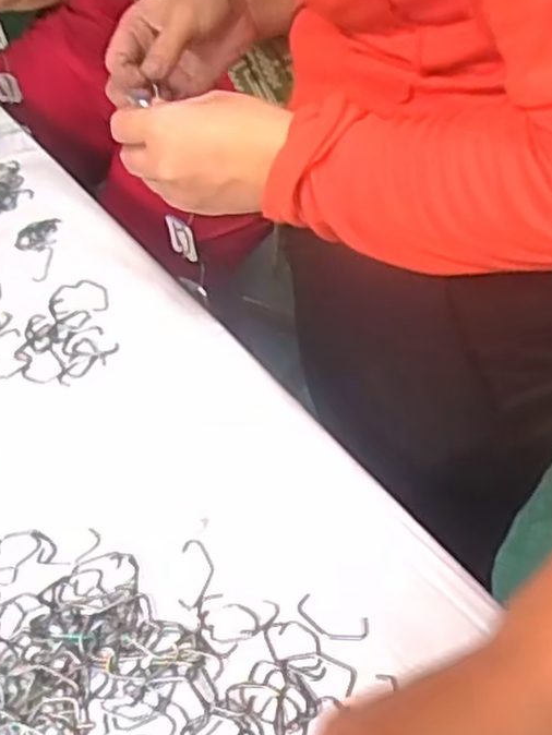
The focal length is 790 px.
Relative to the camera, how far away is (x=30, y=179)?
0.725m

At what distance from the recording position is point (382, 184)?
40.5cm

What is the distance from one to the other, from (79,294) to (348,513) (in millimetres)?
287

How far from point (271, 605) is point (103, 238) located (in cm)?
36.3

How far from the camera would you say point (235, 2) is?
556 mm

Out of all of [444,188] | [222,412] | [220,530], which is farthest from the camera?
[222,412]

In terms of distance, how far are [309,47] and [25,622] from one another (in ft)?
1.260

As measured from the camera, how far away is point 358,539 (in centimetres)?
45.2

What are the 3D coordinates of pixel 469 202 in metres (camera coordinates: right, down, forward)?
(0.088, -0.075, 0.370)

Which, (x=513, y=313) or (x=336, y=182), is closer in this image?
(x=336, y=182)

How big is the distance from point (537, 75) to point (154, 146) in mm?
221

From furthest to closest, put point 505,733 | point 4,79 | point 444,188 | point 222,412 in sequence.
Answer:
point 4,79, point 222,412, point 444,188, point 505,733

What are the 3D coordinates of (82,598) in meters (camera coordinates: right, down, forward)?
(-0.110, 0.131, 0.440)

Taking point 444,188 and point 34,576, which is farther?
point 34,576

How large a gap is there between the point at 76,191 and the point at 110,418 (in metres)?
0.275

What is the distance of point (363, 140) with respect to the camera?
0.413 m

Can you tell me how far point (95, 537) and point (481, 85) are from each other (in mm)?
329

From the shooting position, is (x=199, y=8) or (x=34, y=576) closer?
(x=34, y=576)

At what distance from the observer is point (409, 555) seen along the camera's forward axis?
0.441 meters

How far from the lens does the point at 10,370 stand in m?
0.569

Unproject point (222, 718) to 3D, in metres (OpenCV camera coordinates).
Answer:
(-0.027, 0.177, 0.389)

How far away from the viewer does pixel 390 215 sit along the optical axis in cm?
40.9

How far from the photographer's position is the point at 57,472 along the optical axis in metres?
0.505
